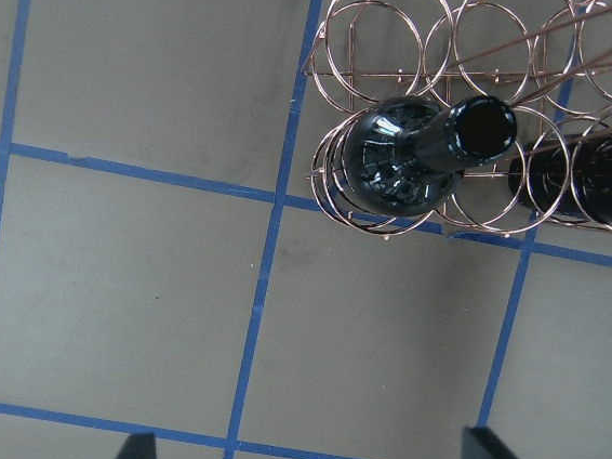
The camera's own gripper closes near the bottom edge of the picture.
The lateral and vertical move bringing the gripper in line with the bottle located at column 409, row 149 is 61 mm right and 104 mm up.
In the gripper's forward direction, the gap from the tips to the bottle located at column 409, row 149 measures 109 mm.
